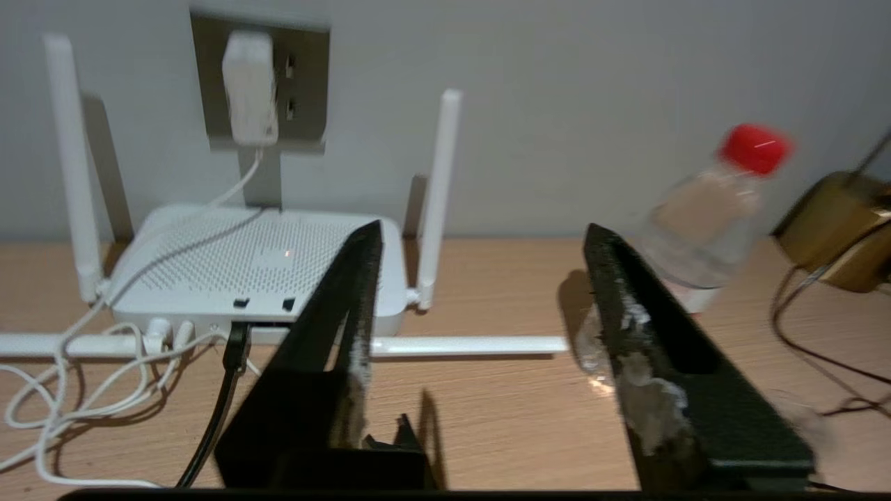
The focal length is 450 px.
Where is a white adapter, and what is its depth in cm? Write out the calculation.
Position in the image: (248, 74)
Endpoints: (245, 31), (253, 145)
Apparent span = sqrt((253 - 245)**2 + (145 - 31)**2) = 114 px
True span ~ 6.4 cm
Depth = focal length * true span / apparent span = 450 * 6.4 / 114 = 25.3 cm
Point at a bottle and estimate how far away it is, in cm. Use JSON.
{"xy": [697, 234], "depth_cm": 27.1}
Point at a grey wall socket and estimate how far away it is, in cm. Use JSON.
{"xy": [301, 44], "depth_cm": 28.5}
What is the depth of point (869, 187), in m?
0.52
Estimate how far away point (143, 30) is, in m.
0.28
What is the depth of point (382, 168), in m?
0.40
